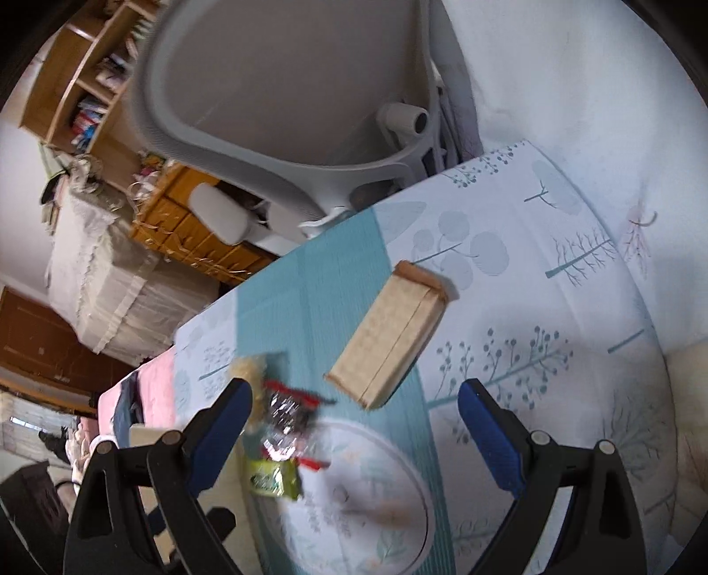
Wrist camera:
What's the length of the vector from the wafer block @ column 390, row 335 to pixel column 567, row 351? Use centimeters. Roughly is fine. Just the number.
15
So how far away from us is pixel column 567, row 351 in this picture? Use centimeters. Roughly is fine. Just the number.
16
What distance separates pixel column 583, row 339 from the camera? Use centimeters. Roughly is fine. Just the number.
15
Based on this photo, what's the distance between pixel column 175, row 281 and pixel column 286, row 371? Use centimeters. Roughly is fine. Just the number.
130
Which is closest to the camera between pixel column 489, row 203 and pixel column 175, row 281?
pixel column 489, row 203
